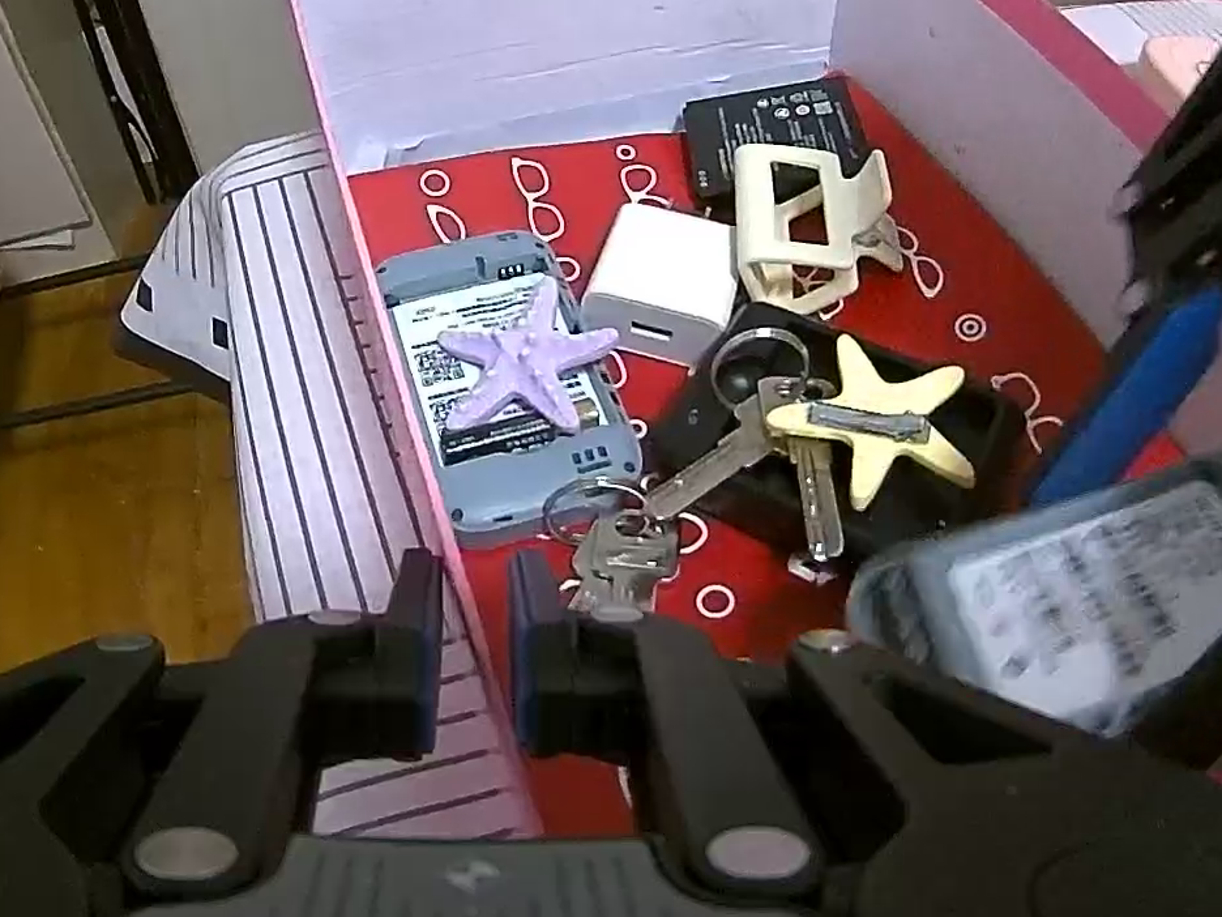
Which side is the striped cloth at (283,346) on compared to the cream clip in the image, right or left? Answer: left
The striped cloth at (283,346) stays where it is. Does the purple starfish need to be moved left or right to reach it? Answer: left
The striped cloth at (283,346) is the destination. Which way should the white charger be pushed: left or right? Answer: left
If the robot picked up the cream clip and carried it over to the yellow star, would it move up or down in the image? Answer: down
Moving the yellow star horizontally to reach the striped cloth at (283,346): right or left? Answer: left
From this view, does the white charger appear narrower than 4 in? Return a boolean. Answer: true
